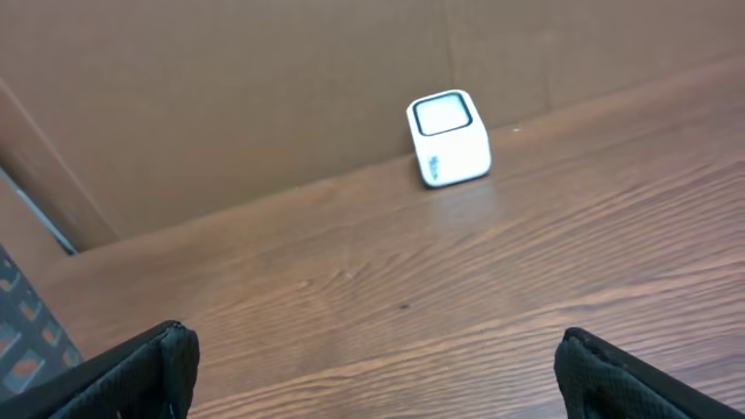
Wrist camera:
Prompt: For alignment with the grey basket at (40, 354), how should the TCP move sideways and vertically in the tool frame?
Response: left: 20.1 cm and down: 10.5 cm

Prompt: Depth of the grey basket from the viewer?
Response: ~22.6 cm

